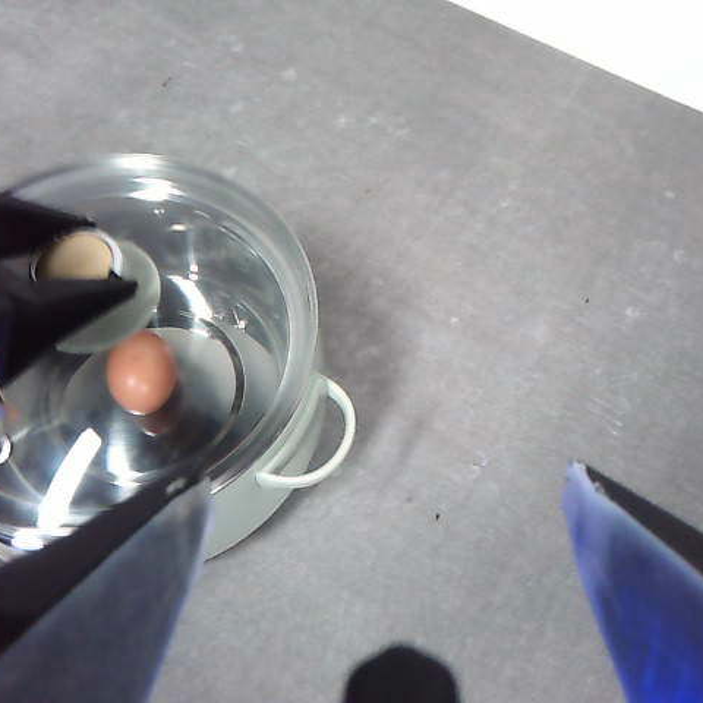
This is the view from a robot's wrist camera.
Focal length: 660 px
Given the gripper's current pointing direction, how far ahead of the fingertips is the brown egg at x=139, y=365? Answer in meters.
I'd say 0.274 m.
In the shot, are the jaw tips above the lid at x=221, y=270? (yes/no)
No.
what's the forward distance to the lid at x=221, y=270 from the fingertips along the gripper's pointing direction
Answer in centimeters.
Roughly 32.4 cm ahead of the tips.
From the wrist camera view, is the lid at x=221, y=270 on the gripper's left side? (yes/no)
Yes.
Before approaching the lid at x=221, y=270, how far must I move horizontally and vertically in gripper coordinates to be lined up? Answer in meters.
In the gripper frame, pointing the fingers straight at the lid at x=221, y=270 calls for a shift of 0.114 m left and 0.040 m down.
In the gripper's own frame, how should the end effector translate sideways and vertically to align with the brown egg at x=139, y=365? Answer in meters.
Move the gripper 0.159 m left and 0.090 m down.
